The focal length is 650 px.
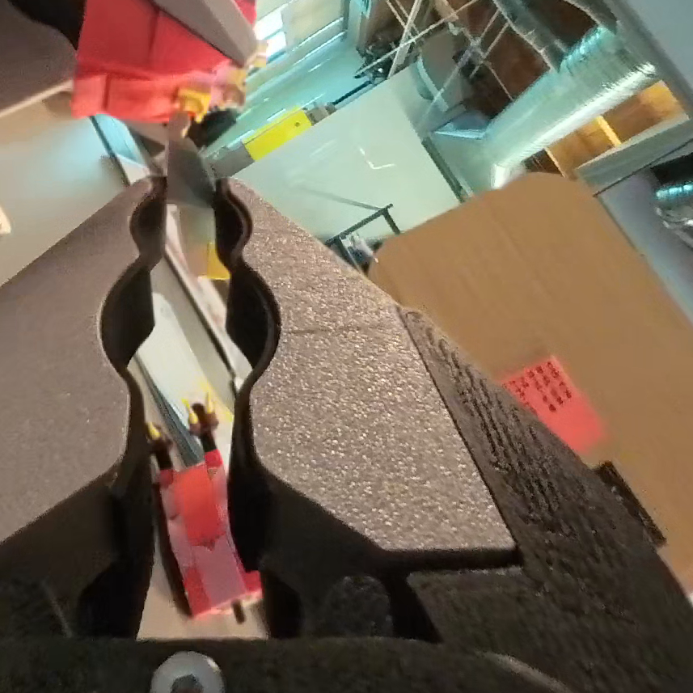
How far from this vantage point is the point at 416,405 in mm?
86

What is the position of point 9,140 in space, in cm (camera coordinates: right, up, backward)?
(-20.1, 12.3, -33.9)

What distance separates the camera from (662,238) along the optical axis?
421.6 centimetres

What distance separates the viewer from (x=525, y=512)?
77 millimetres

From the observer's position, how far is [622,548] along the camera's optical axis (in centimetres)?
7.6

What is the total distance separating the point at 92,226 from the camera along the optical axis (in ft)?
0.343

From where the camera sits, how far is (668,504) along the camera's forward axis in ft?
2.065

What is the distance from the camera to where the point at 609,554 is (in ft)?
0.248

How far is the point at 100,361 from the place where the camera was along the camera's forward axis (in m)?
0.082

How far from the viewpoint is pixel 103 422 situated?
2.97 inches
